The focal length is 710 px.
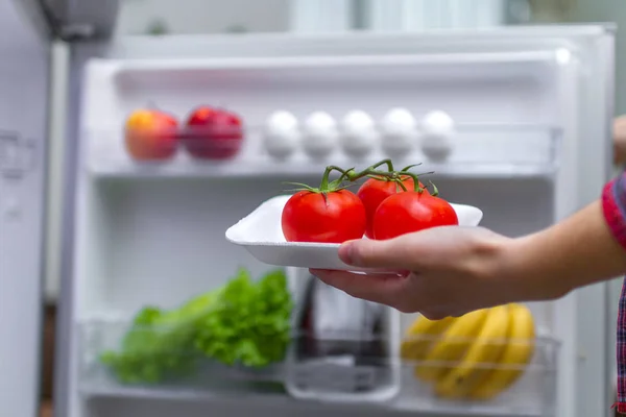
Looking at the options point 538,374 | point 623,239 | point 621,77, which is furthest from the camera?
point 621,77

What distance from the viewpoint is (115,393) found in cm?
129

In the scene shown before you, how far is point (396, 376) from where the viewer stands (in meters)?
1.24

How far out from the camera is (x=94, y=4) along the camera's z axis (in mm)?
1133

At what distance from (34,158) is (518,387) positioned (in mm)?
961

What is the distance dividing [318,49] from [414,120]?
0.76 ft

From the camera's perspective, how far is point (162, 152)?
4.28 feet

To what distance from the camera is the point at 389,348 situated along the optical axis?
1.25 metres

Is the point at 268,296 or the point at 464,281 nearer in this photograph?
the point at 464,281

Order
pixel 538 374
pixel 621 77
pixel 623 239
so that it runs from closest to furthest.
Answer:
1. pixel 623 239
2. pixel 538 374
3. pixel 621 77

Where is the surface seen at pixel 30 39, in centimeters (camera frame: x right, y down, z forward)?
(-49, -29, 122)

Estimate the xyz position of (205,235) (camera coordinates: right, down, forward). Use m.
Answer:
(-0.22, 0.05, 1.42)

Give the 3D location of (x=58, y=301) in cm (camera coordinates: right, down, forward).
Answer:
(-48, 18, 135)

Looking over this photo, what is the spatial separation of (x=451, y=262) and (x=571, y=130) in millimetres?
764

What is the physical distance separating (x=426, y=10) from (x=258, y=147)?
0.76 m

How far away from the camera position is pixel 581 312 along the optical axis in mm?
1249

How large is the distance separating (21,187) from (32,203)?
0.06m

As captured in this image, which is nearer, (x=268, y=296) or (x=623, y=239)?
(x=623, y=239)

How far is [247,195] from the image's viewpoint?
141 cm

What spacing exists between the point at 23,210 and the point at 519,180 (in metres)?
0.90

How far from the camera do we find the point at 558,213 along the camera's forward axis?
1.20 m

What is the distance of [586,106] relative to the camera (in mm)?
1263
